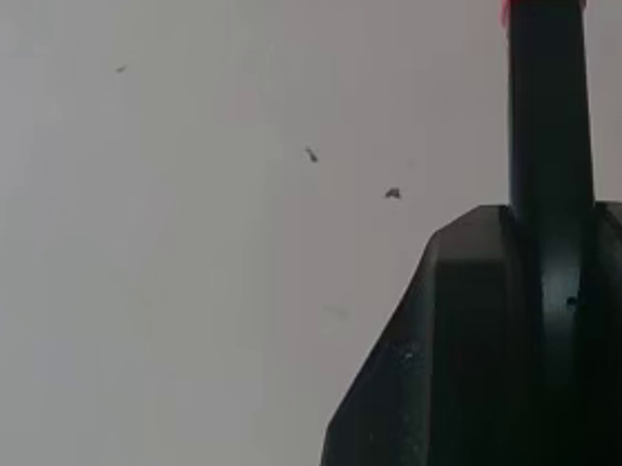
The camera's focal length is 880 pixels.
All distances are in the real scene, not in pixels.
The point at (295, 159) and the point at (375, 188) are 2.0 centimeters apart.
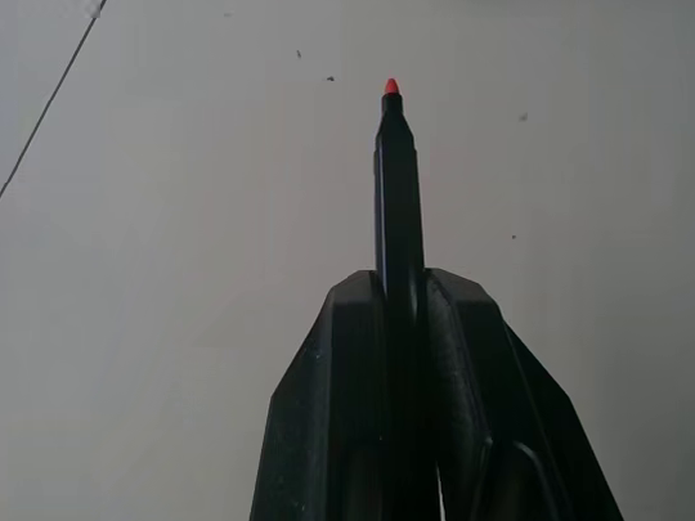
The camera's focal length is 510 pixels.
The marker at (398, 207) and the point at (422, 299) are 1.9 centimeters apart.
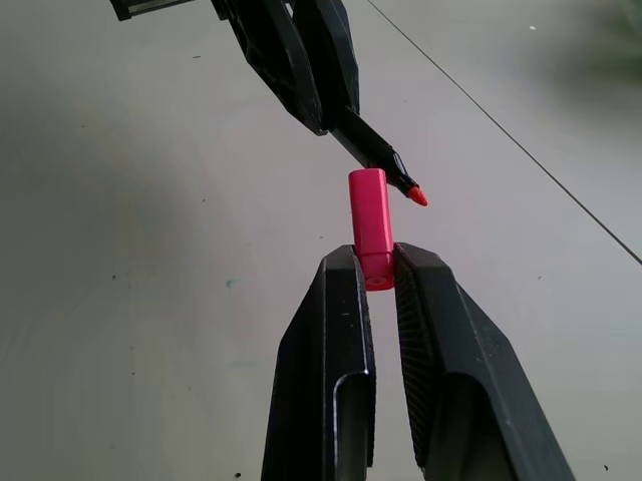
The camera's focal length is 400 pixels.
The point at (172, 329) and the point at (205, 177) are 10.0 centimeters apart.
